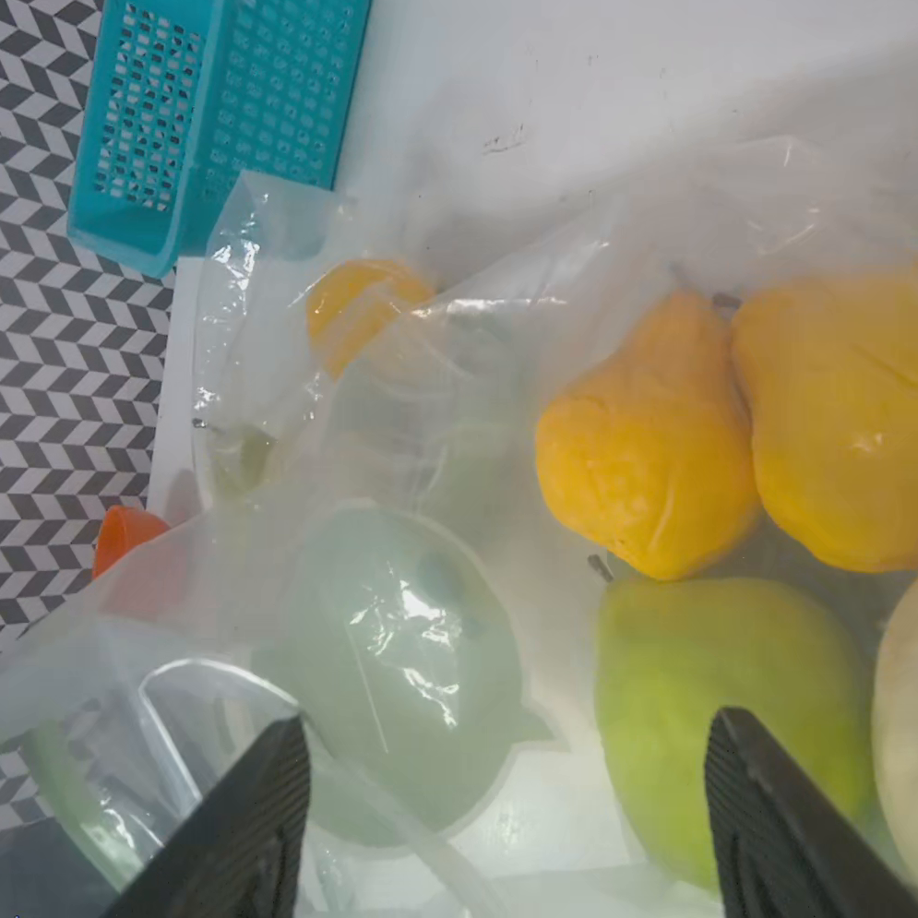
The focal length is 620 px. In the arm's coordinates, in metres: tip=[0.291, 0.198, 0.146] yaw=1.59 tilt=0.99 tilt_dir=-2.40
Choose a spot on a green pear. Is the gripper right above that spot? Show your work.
Green pear: pixel (716, 674)
Going straight down, the gripper lands at: (703, 665)
Offset right in the image ≈ 0.002 m
Offset up in the image ≈ -0.001 m
Image right, in the arm's axes = (cos(yaw), sin(yaw)) = (cos(1.59), sin(1.59)) = (-0.019, 1.000)
Image up, in the arm's axes = (-sin(yaw), cos(yaw)) = (-1.000, -0.019)
Move = offset right × image right + offset up × image up = 0.002 × (-0.019, 1.000) + (-0.001) × (-1.000, -0.019) = (0.001, 0.002) m
New position = tip + move = (0.291, 0.198) + (0.001, 0.002) = (0.292, 0.200) m
Length of the move = √(0.001² + 0.002²) = 0.002 m
Lined up (within 0.02 m)? 0.002 < 0.02, so yes
